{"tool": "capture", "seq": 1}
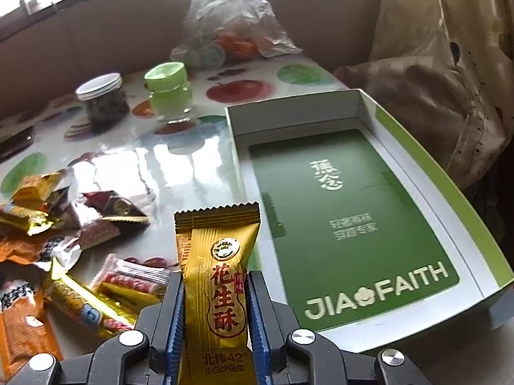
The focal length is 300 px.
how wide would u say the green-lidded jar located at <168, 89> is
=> around 5.2 centimeters
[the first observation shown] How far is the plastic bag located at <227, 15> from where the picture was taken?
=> around 42.4 centimeters
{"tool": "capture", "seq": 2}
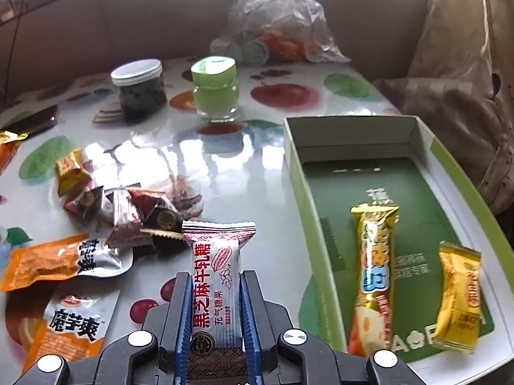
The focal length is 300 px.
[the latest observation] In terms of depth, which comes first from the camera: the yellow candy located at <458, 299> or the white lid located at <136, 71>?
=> the yellow candy
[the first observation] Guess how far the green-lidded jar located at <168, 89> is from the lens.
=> around 33.9 centimeters
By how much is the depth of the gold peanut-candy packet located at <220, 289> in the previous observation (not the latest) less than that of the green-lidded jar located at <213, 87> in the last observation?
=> 21.4 centimeters
